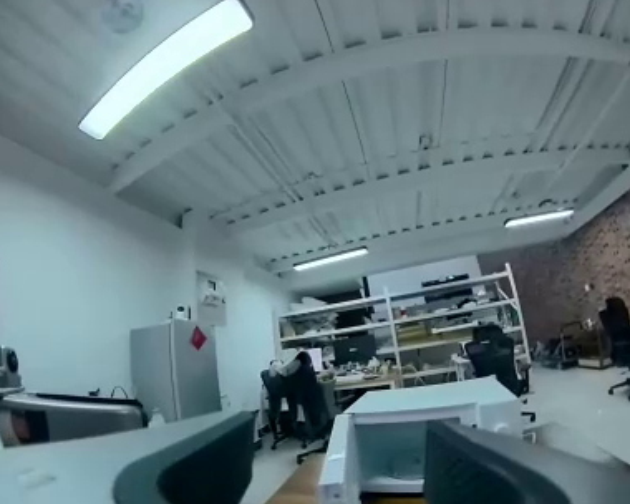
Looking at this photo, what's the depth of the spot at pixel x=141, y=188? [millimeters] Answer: 2755 millimeters
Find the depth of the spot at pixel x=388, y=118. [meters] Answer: 2.381 meters
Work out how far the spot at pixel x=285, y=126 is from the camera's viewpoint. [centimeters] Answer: 241.2 centimeters
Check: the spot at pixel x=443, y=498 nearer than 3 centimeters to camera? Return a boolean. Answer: False
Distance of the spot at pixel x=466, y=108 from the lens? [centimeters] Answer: 220.6 centimeters
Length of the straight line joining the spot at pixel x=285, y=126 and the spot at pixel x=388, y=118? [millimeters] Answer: 1024 millimeters
